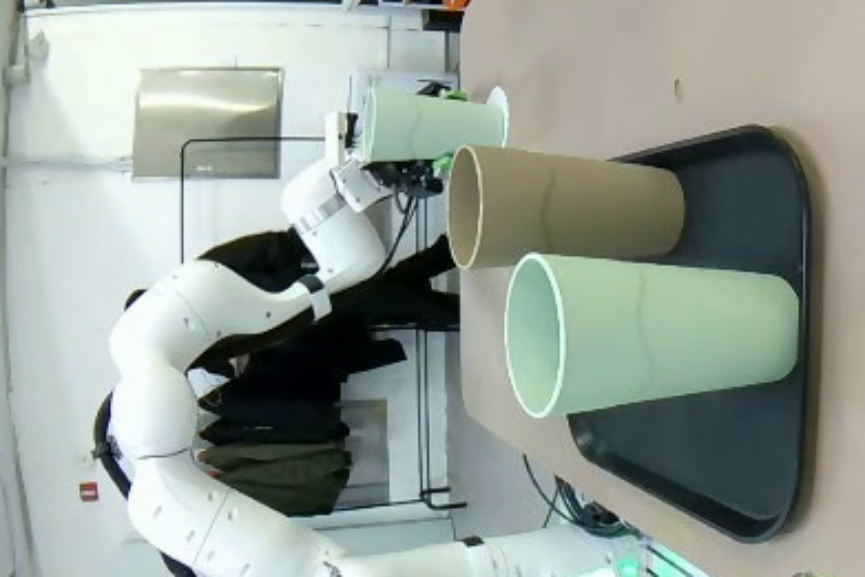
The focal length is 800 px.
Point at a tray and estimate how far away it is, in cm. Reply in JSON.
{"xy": [717, 456], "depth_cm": 54.9}
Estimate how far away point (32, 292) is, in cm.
352.8
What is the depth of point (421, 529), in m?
4.50
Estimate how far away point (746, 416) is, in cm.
51.4
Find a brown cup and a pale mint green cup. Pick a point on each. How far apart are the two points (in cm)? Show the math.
Brown cup: pixel (516, 202), depth ~ 50.7 cm
Pale mint green cup: pixel (600, 330), depth ~ 39.2 cm
Difference across the image ~ 10.1 cm
Depth difference = 50.7 - 39.2 = 11.5 cm
Straight-line distance = sqrt(difference across the image**2 + depth difference**2) = sqrt(10.1**2 + 11.5**2) = 15.3 cm
